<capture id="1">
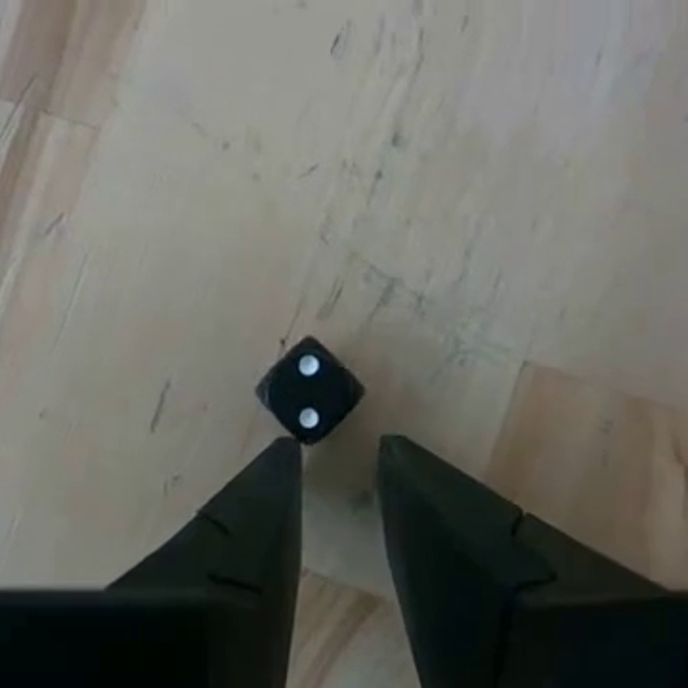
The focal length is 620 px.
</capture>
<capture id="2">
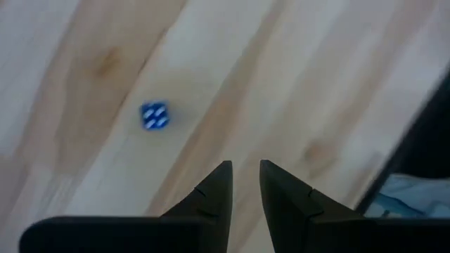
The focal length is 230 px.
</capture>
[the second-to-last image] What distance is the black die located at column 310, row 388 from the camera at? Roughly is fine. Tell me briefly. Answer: 0.10 metres from the camera.
